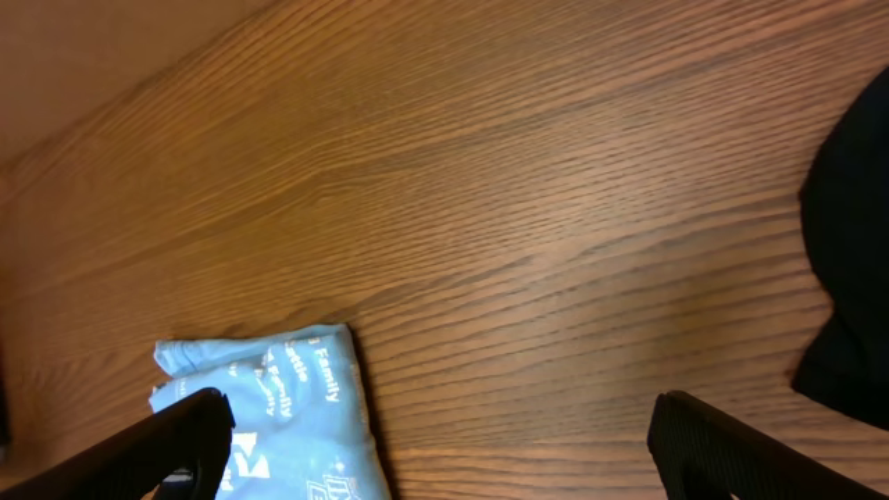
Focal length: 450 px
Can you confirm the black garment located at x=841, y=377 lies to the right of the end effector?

yes

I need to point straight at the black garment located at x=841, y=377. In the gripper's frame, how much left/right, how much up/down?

Move 205 mm right and 84 mm down.

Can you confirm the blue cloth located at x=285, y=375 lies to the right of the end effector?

no

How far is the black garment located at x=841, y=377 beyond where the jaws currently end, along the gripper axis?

The black garment located at x=841, y=377: 111 mm.

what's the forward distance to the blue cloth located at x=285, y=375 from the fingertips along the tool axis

The blue cloth located at x=285, y=375: 195 mm.

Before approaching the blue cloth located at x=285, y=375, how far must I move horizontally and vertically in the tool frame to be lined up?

The gripper should go 118 mm left and 156 mm down.

